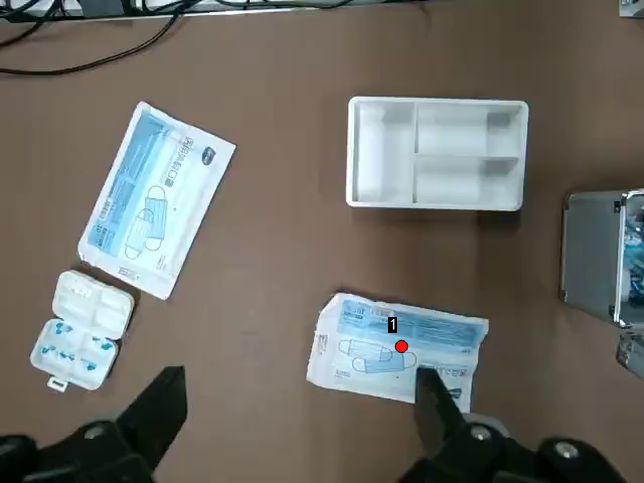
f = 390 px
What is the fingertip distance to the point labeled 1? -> about 43.2 centimetres
